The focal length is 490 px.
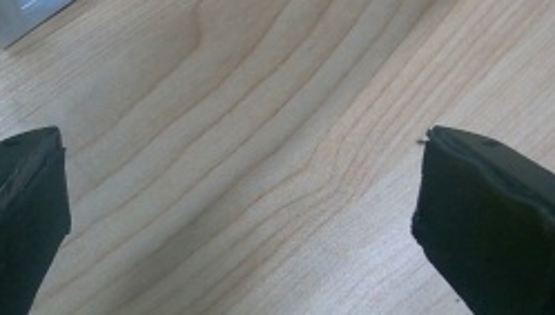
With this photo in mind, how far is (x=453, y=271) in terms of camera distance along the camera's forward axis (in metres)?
0.092

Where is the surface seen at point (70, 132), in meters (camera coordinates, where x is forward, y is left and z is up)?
(0.142, 0.064, 0.008)

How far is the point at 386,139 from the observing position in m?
0.169

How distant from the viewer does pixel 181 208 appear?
145mm

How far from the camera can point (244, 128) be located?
0.157 metres

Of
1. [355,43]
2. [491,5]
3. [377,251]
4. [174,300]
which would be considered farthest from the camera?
[491,5]

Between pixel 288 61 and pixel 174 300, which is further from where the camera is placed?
pixel 288 61

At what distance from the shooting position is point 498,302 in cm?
8.2

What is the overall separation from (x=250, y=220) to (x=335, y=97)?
0.171 feet

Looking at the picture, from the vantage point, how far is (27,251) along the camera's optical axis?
0.076m

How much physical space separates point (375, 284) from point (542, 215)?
87 millimetres

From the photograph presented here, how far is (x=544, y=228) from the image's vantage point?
2.85 inches

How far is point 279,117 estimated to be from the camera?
16.2 centimetres

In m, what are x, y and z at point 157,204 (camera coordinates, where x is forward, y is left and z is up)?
(0.143, 0.037, -0.014)

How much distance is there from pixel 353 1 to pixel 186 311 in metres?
0.123

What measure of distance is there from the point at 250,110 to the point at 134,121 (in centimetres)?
3.8

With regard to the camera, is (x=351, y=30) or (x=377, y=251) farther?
(x=351, y=30)

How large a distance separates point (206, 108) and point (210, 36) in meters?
0.026

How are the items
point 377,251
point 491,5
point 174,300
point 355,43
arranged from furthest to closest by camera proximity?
point 491,5
point 355,43
point 377,251
point 174,300

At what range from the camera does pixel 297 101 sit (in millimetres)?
165

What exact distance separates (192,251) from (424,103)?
0.095 meters

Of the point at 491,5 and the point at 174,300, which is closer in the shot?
the point at 174,300

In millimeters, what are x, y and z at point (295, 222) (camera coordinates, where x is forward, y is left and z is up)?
(153, -5, -20)
